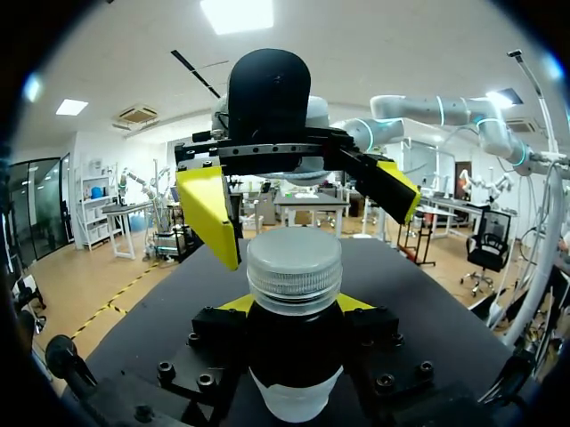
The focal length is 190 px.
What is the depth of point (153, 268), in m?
1.94
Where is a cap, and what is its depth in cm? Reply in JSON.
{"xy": [294, 261], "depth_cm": 7.4}
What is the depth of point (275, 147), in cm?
15.5
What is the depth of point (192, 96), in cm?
230.3
